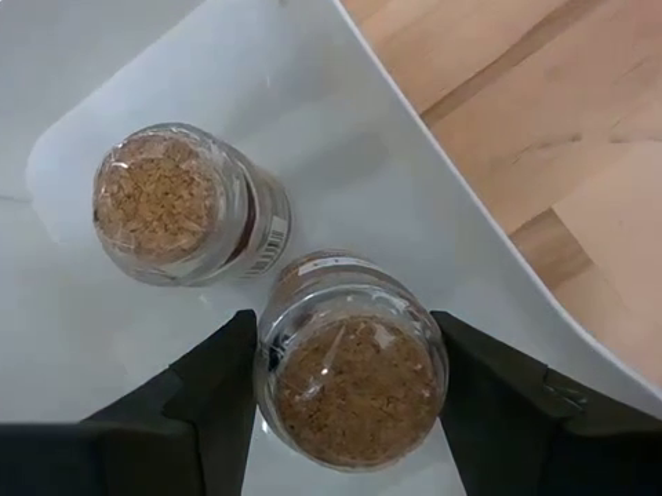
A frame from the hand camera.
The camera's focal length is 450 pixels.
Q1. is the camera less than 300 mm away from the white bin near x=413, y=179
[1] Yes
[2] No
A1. 1

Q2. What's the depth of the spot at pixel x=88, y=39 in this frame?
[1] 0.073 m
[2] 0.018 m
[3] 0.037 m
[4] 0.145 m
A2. 4

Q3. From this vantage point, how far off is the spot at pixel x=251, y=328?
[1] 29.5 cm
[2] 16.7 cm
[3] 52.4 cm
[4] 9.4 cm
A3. 4

